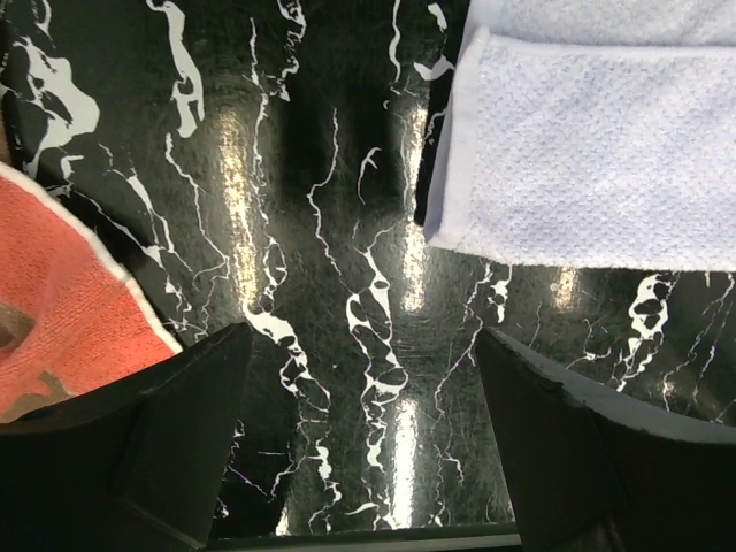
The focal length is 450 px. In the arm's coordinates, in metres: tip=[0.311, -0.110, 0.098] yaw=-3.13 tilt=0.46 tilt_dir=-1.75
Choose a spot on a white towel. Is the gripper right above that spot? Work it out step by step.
White towel: at (587, 152)
Where the gripper would land: (349, 248)
Offset right in the picture ≈ 0.114 m
Offset up in the picture ≈ 0.050 m
Picture right, in the arm's axes = (cos(yaw), sin(yaw)) = (cos(-3.13), sin(-3.13)) = (-1.000, -0.012)
Picture up, in the arm's axes = (-sin(yaw), cos(yaw)) = (0.012, -1.000)
Move = offset right * picture right + offset up * picture up = 0.114 * (-1.000, -0.012) + 0.050 * (0.012, -1.000) = (-0.113, -0.051) m
Goal = tip + move = (0.311, -0.110) + (-0.113, -0.051) = (0.198, -0.161) m
Length of the move = sqrt((-0.113)^2 + (-0.051)^2) = 0.124 m
Lined up (within 0.02 m)? 0.124 >= 0.02, so no
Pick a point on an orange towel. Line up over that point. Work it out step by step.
Orange towel: at (81, 328)
Where the gripper would land: (349, 248)
Offset right in the picture ≈ -0.124 m
Offset up in the picture ≈ -0.026 m
Picture right, in the arm's axes = (cos(yaw), sin(yaw)) = (cos(-3.13), sin(-3.13)) = (-1.000, -0.012)
Picture up, in the arm's axes = (-sin(yaw), cos(yaw)) = (0.012, -1.000)
Move = offset right * picture right + offset up * picture up = -0.124 * (-1.000, -0.012) + (-0.026) * (0.012, -1.000) = (0.124, 0.027) m
Goal = tip + move = (0.311, -0.110) + (0.124, 0.027) = (0.435, -0.083) m
Length of the move = sqrt(0.124^2 + 0.027^2) = 0.127 m
Lined up before moving (within 0.02 m)? 0.127 >= 0.02, so no
